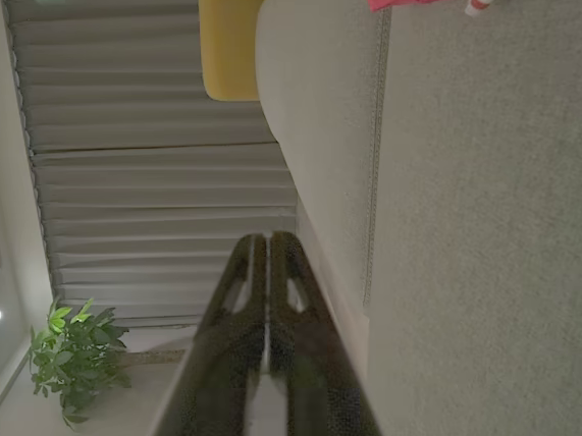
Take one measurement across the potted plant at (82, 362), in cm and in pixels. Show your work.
Real size ≈ 58.0 cm
Opposite edges: (49, 319), (103, 389)
Apparent size = √((103 - 49)² + (389 - 319)²) = 88 px
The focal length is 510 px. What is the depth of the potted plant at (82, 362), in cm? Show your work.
Distance from the camera = focal length × real size / apparent size = 510 × 58.0 / 88 = 336.1 cm
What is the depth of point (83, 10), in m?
3.301
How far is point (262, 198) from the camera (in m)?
3.793
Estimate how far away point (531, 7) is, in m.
0.187
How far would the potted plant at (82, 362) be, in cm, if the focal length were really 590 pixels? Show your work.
Distance from the camera = focal length × real size / apparent size = 590 × 58.0 / 88 = 388.9 cm
